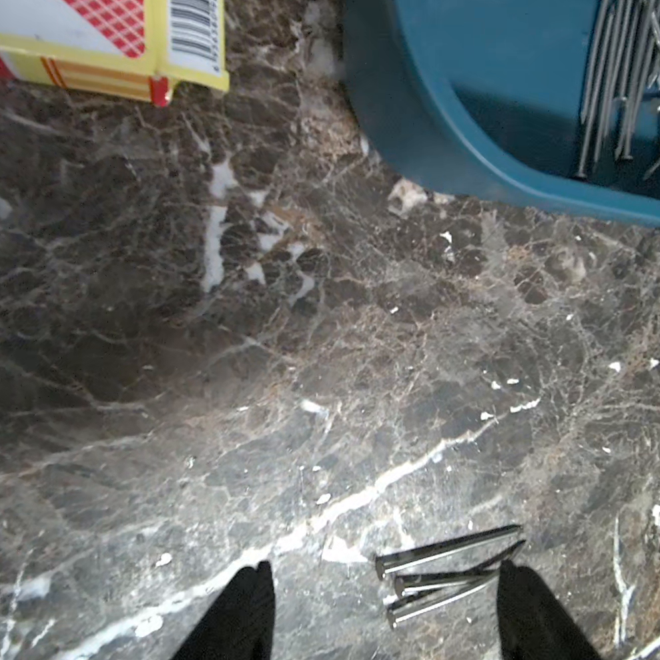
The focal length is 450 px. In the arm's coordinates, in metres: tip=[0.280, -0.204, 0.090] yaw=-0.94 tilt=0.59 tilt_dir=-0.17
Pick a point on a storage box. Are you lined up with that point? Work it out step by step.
Storage box: pixel (85, 17)
Where the gripper would land: (299, 468)
Offset right in the picture ≈ -0.056 m
Offset up in the picture ≈ 0.121 m
Picture right, in the arm's axes = (cos(yaw), sin(yaw)) = (cos(-0.94), sin(-0.94)) = (0.590, -0.808)
Picture up, in the arm's axes = (-sin(yaw), cos(yaw)) = (0.808, 0.590)
Move = offset right * picture right + offset up * picture up = -0.056 * (0.590, -0.808) + 0.121 * (0.808, 0.590) = (0.065, 0.117) m
New position = tip + move = (0.280, -0.204) + (0.065, 0.117) = (0.345, -0.087) m
Length of the move = sqrt(0.065^2 + 0.117^2) = 0.134 m
Lined up (within 0.02 m)? 0.134 >= 0.02, so no
